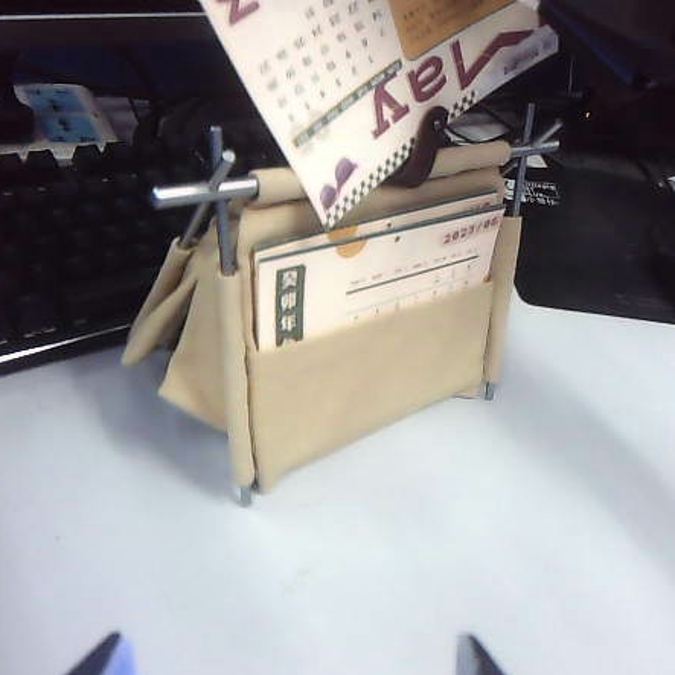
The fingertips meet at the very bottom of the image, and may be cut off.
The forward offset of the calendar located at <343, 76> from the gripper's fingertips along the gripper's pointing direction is 21.9 cm.
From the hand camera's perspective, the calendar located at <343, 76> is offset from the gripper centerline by 4.8 cm up.
